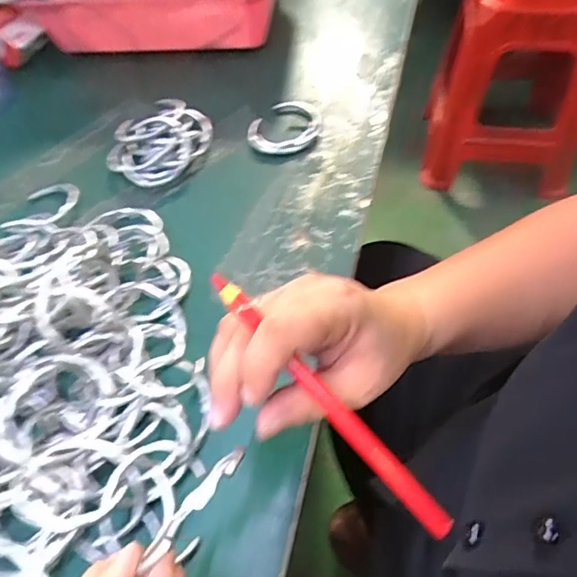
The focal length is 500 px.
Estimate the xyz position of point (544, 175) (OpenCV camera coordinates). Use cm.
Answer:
(69.0, -30.6, 133.9)

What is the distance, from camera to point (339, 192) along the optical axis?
43.2cm

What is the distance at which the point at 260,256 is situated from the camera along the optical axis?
1.302ft

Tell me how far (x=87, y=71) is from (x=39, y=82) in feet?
0.17

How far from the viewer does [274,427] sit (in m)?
0.23

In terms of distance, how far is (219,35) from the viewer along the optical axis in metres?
0.52

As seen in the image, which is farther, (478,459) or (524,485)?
(478,459)

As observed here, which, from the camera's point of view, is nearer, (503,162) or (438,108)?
(503,162)

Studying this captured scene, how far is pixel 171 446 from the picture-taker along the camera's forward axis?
0.30 meters

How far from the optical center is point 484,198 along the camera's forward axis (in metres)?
1.41

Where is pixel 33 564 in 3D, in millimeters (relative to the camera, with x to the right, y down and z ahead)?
(-140, 152, 273)

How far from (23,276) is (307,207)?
0.743ft

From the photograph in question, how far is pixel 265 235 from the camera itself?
0.41m

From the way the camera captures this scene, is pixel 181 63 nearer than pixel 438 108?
Yes

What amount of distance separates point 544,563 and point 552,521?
0.57 inches

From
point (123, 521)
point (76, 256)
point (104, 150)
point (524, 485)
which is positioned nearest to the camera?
point (524, 485)

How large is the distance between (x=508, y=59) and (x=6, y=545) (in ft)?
4.95

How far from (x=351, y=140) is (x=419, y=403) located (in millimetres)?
248

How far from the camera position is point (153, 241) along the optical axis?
0.40 m

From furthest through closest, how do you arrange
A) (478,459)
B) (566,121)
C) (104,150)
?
(566,121) → (104,150) → (478,459)

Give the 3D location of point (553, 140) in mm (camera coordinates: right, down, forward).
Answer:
(668, -374, 1249)

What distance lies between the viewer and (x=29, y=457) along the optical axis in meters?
0.28

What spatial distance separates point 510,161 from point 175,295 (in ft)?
3.93
